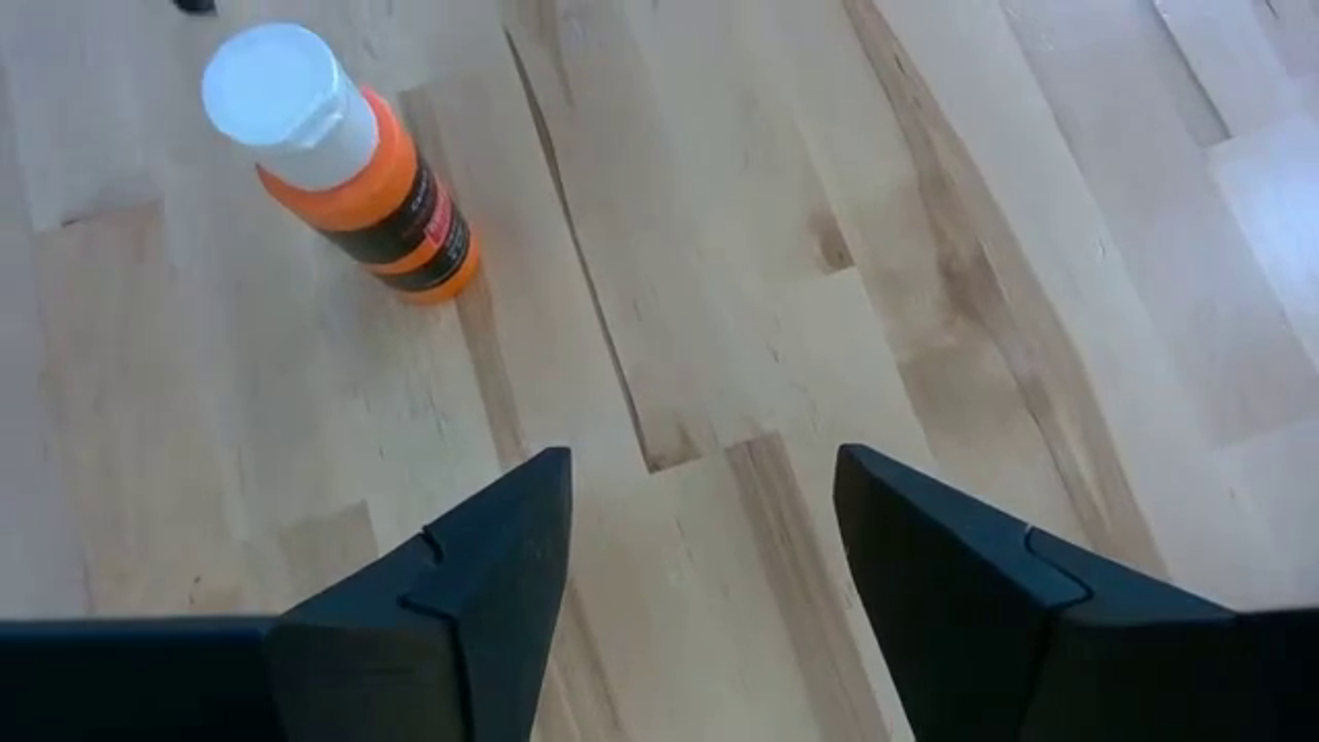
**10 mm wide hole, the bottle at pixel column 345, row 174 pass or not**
No.

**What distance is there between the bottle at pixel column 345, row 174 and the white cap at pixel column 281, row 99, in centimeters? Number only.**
1.8

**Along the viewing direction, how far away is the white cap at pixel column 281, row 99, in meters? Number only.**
0.129

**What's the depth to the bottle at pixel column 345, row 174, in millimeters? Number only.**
142

